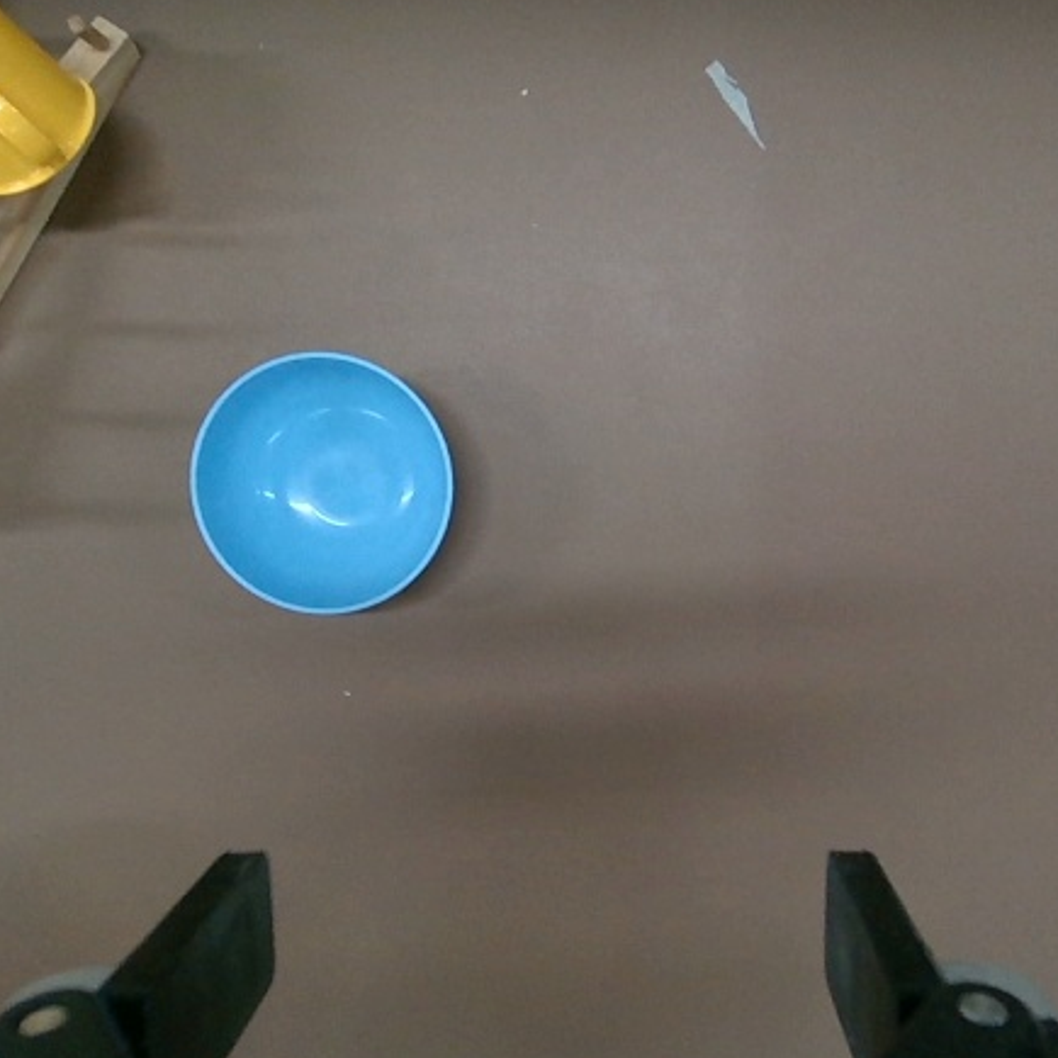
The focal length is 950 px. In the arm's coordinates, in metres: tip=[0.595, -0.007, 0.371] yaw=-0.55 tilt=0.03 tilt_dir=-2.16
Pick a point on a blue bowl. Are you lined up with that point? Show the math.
Blue bowl: pixel (319, 456)
Going straight down, the gripper lands at: (594, 545)
Offset right in the picture ≈ -0.149 m
Offset up in the picture ≈ 0.055 m
Picture right, in the arm's axes = (cos(yaw), sin(yaw)) = (cos(-0.55), sin(-0.55)) = (0.853, -0.523)
Picture up, in the arm's axes = (-sin(yaw), cos(yaw)) = (0.523, 0.853)
Move = offset right × picture right + offset up × picture up = -0.149 × (0.853, -0.523) + 0.055 × (0.523, 0.853) = (-0.098, 0.125) m
Goal = tip + move = (0.595, -0.007) + (-0.098, 0.125) = (0.497, 0.118) m
Length of the move = √((-0.098)² + 0.125²) = 0.159 m
Lined up (within 0.02 m)? 0.159 ≥ 0.02, so no
